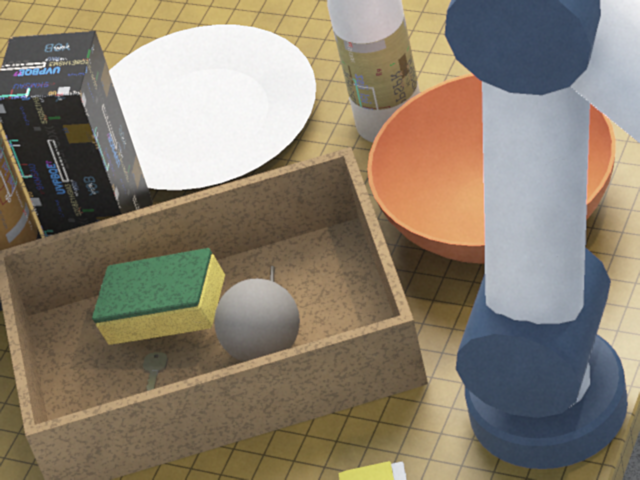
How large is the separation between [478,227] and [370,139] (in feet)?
0.49

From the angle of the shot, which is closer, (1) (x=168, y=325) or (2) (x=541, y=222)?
(2) (x=541, y=222)

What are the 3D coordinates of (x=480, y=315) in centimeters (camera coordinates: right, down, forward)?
(11.3, 5.3, 160.0)

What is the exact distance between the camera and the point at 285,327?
174.3cm

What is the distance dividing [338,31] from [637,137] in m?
0.51

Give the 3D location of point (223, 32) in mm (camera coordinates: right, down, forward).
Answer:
(-87, -188, 2048)

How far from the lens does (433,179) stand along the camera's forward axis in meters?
1.88

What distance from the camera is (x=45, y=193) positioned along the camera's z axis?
6.008 feet

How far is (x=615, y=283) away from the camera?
5.824ft

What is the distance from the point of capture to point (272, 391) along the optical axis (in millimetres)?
1705

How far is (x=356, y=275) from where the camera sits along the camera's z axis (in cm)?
182.8

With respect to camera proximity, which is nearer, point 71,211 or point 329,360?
point 329,360

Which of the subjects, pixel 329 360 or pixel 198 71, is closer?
pixel 329 360

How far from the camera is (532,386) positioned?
160.5cm

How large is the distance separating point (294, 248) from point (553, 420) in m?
0.31

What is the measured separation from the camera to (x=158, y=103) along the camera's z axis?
6.611 feet

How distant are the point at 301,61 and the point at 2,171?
1.067ft
